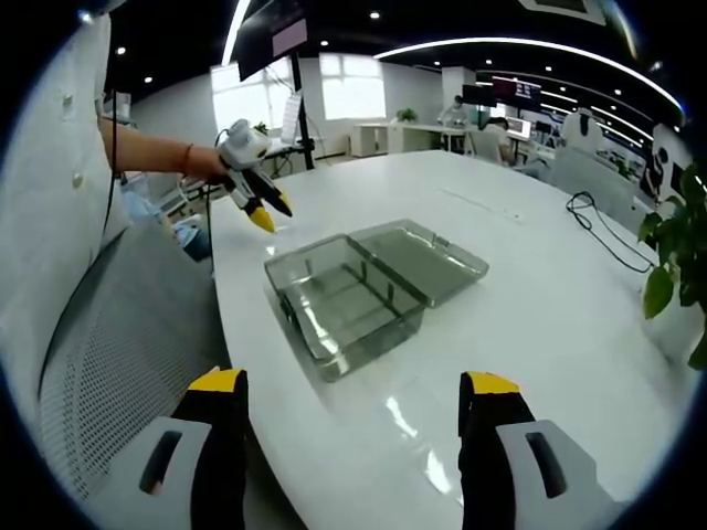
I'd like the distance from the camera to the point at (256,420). 0.164m
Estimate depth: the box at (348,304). 0.274m
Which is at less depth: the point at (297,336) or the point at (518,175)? the point at (297,336)
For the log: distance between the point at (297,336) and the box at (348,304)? 0.071m
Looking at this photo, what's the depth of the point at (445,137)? 3.471m
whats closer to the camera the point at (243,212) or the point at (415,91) the point at (243,212)
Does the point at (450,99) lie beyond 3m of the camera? yes
